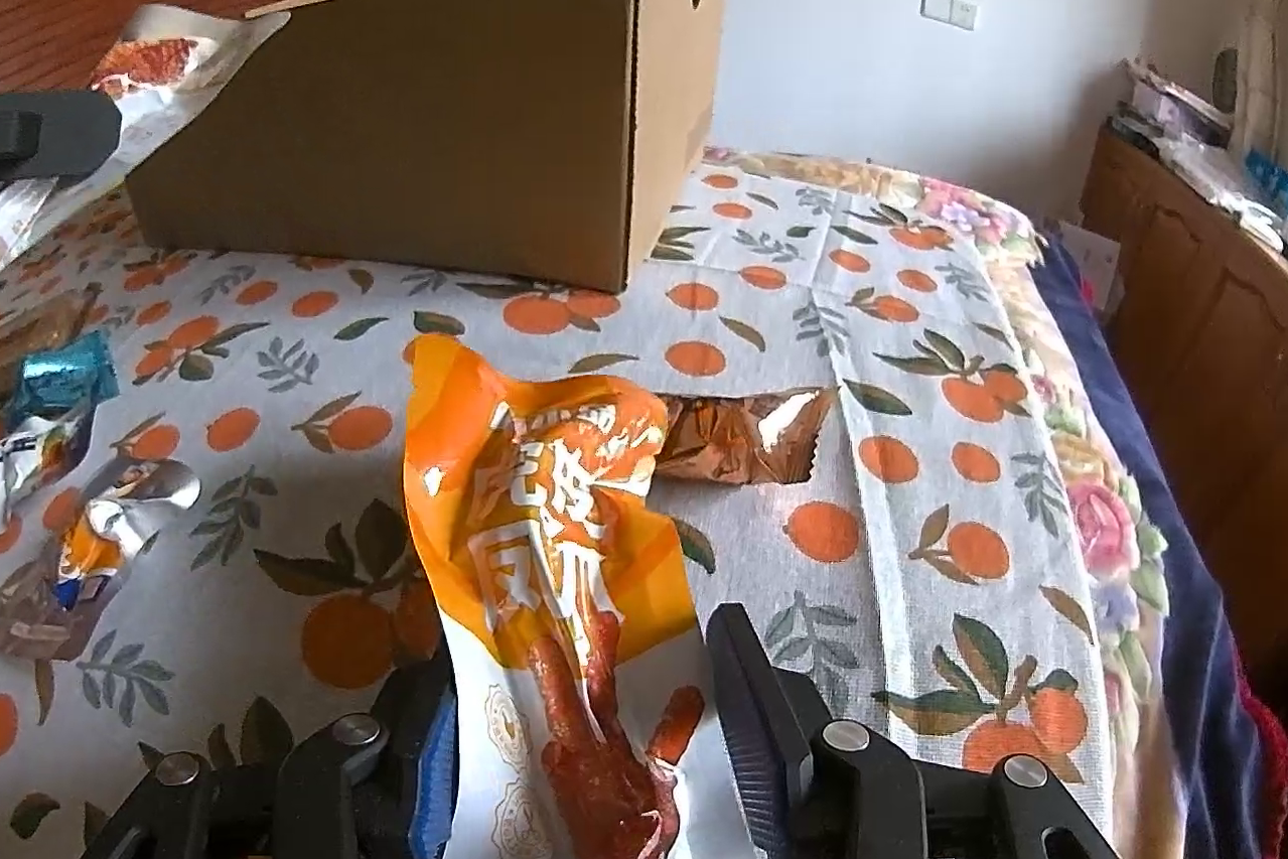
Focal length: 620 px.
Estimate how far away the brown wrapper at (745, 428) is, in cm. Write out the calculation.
Physical size ≈ 2.3 cm
Endpoints: (745, 398), (745, 483)
Apparent size = 483 − 398 = 85 px
Depth = focal length × physical size ÷ apparent size = 620 × 2.3 ÷ 85 = 16.8 cm
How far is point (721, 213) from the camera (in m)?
0.297
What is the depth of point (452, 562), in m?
0.114
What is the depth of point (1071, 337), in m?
0.706
